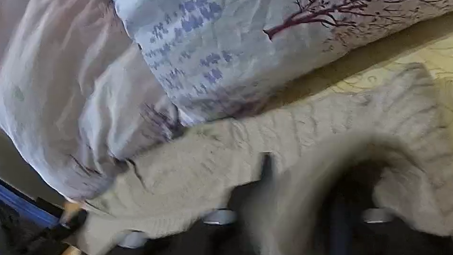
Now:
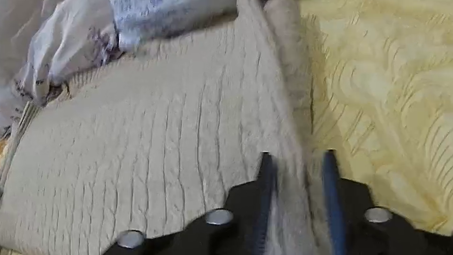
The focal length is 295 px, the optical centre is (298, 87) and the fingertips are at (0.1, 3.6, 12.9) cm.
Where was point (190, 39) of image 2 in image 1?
[271, 117]
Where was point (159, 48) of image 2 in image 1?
[233, 133]
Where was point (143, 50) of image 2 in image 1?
[212, 134]
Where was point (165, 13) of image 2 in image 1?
[229, 90]
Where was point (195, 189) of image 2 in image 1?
out of view
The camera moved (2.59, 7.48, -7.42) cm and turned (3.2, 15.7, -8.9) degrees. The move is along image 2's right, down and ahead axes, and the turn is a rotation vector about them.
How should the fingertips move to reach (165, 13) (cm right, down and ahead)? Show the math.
Same point in image 1: (229, 90)
Lens distortion: too large to triangulate
Estimated depth ≈ 26.4 cm
Right of the camera ≈ -13.2 cm
Down from the camera ≈ -7.3 cm
From the fingertips = (right, down, depth) − fingertips = (-13.2, -7.3, 26.4) − (0.1, 3.6, 12.9) = (-13.3, -10.9, 13.5) cm
Between the fingers? no
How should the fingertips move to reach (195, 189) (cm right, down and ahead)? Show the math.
Same point in image 1: out of view, so can't triangulate
Estimated depth ≈ 13.6 cm
Right of the camera ≈ -5.2 cm
Down from the camera ≈ 5.1 cm
From the fingertips = (right, down, depth) − fingertips = (-5.2, 5.1, 13.6) − (0.1, 3.6, 12.9) = (-5.3, 1.5, 0.7) cm
Between the fingers? no
